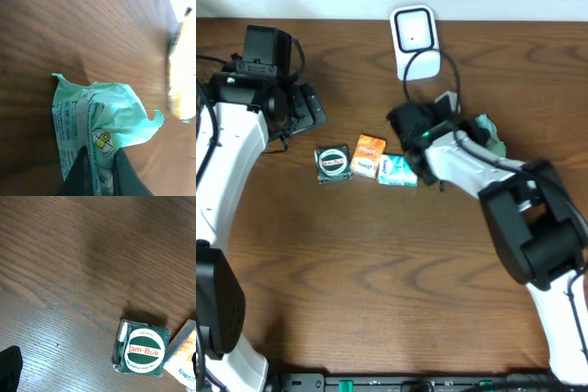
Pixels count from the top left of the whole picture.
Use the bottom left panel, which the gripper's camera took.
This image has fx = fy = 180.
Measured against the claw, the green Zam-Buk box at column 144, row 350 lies right.
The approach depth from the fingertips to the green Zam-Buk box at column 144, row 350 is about 9.2 cm.
